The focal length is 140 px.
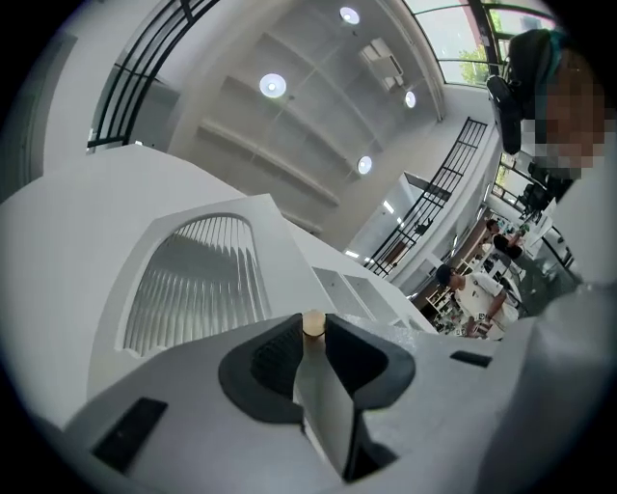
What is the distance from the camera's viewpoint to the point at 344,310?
585 millimetres

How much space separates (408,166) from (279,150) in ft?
15.058

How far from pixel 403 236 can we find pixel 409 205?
234.9 cm

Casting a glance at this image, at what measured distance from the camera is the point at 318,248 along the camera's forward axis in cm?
155.9

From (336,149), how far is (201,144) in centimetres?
390.9

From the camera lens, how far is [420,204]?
408.0cm

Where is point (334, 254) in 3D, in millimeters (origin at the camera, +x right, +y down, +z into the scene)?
(276, 116, 1701)

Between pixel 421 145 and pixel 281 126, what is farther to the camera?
pixel 421 145

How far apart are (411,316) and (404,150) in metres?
5.833

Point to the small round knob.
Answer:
[313, 321]

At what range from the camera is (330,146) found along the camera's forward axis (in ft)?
13.172

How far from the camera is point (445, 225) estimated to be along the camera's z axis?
3.018 metres

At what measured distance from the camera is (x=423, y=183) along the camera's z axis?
4.092 metres

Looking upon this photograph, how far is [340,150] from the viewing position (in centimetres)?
420.7

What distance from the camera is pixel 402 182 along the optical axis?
477.0 cm

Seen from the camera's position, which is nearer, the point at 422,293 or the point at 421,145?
the point at 421,145

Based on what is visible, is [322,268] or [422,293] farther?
[422,293]

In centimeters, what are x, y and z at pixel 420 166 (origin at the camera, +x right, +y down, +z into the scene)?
(390.6, -277.5, 406.8)
